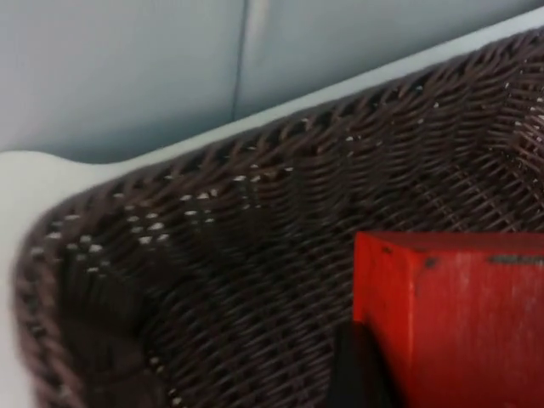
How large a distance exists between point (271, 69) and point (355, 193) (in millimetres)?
104

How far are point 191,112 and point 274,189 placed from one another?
113 millimetres

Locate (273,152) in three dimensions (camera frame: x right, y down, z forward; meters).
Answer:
(-0.001, -0.025, 0.212)

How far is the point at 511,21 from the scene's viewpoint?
34.7cm

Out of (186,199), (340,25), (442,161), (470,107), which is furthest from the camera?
(340,25)

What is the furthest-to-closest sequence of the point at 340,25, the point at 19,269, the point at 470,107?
the point at 340,25 → the point at 470,107 → the point at 19,269

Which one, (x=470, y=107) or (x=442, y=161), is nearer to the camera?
(x=470, y=107)

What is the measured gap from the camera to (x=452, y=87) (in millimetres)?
237

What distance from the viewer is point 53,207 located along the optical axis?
19.1 centimetres

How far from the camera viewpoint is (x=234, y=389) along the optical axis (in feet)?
0.737

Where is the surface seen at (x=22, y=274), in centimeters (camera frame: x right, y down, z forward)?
(-8.7, 2.1, 18.0)

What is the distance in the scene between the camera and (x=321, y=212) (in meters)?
0.258

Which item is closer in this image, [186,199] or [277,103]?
[186,199]

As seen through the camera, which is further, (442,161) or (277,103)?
(277,103)

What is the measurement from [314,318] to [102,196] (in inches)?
4.34

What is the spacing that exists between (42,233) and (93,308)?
33mm

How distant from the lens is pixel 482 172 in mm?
283

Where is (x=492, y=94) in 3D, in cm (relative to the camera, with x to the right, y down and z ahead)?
(10.6, -5.8, 25.8)

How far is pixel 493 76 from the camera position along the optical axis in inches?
9.71

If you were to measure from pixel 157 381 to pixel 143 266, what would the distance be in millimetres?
48

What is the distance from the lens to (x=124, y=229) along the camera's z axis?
0.664ft

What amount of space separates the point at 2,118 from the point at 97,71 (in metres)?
0.049

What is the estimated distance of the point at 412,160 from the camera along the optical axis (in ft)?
0.868
